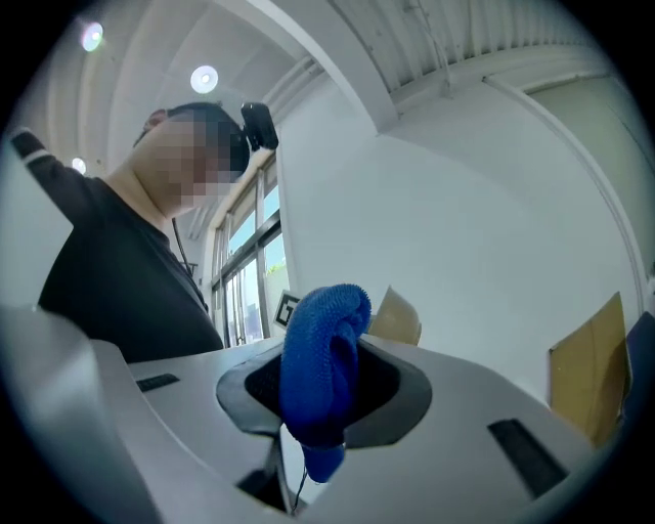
In this image, which is closer: the surface at [339, 186] or the surface at [390, 253]?
The surface at [390, 253]
Is the surface at [332, 185] nearer than 3 m to the camera or not? (Y/N)
Y
Please determine how far apart the surface at [301, 246] and the surface at [436, 134] are.
1.286 m
From the camera, how far is the surface at [436, 134]?
0.718 m
Straight-line distance, the surface at [390, 253] to the surface at [339, 186]?
0.658 m
Has the surface at [301, 246] got more than 0.9 m of space between it and the camera? (Y/N)
Y
